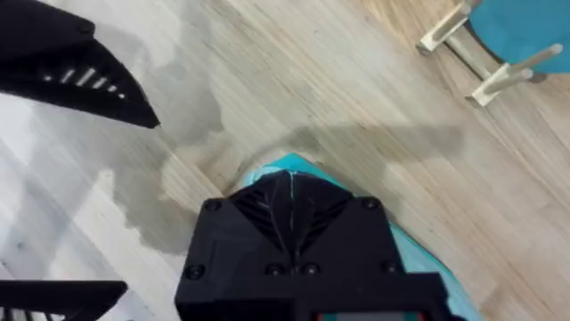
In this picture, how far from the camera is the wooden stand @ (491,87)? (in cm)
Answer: 28.2 centimeters or so.
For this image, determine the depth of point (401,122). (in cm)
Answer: 31.2 centimeters or so.
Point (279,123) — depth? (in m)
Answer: Roughly 0.323 meters from the viewpoint.
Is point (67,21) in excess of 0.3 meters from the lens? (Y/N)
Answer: N
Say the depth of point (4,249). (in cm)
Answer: Maybe 34.8 centimeters.
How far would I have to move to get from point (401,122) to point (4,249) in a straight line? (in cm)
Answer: Just about 43.4 centimeters.
